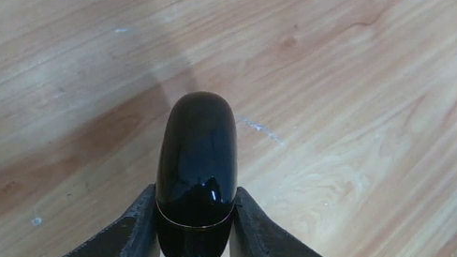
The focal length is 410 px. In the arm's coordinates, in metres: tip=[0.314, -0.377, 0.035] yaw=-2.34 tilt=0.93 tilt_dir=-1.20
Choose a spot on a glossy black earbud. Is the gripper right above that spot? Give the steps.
Glossy black earbud: pixel (197, 171)
Where the gripper would land: (170, 185)
Gap right in the picture ≈ -0.019 m (measured in the arm's xy plane; from this camera angle, the point appears right of the landing spot)
Gap up in the picture ≈ 0.014 m
Picture right, in the arm's axes = (cos(yaw), sin(yaw)) = (cos(-2.34), sin(-2.34)) = (-0.696, -0.718)
Picture up, in the arm's axes = (-sin(yaw), cos(yaw)) = (0.718, -0.696)
Move = gap right × picture right + gap up × picture up = -0.019 × (-0.696, -0.718) + 0.014 × (0.718, -0.696) = (0.023, 0.004) m
Target = tip + move = (0.314, -0.377) + (0.023, 0.004) = (0.337, -0.373) m
Length of the move = √(0.023² + 0.004²) = 0.023 m
Lined up (within 0.02 m)? 0.023 ≥ 0.02, so no
